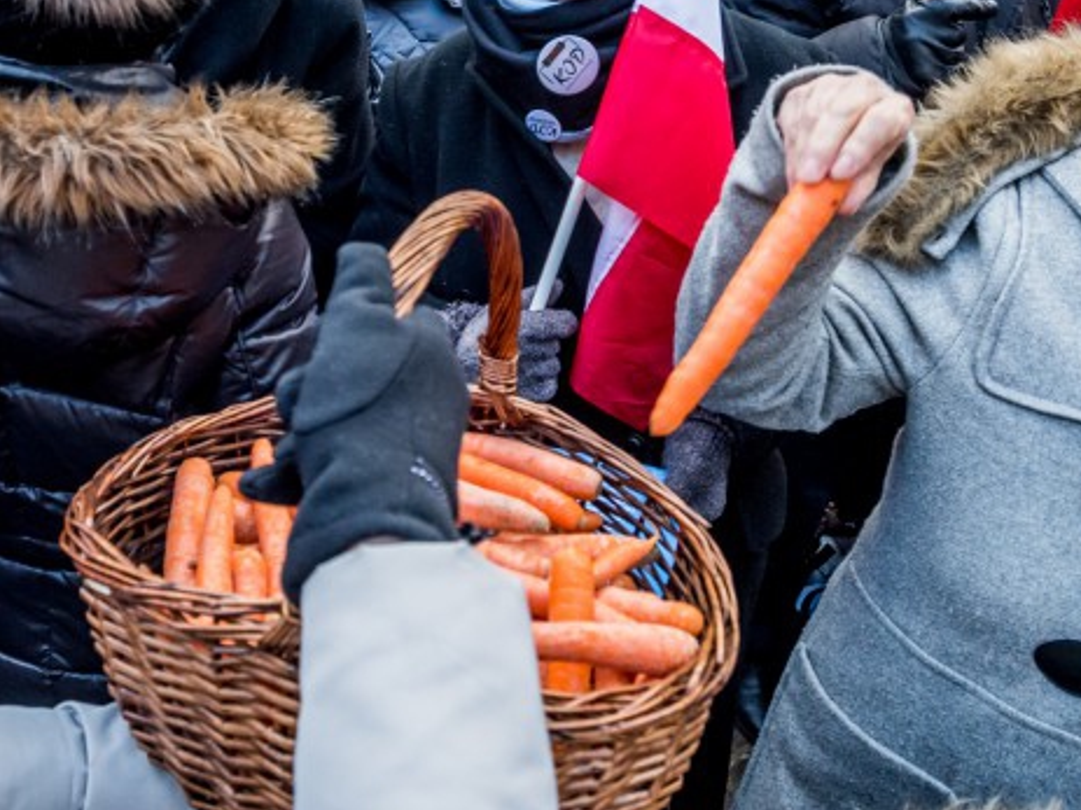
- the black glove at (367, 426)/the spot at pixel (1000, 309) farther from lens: spot at pixel (1000, 309)
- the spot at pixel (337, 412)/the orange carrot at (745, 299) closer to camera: spot at pixel (337, 412)
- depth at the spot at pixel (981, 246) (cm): 96
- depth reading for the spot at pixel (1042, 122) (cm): 98
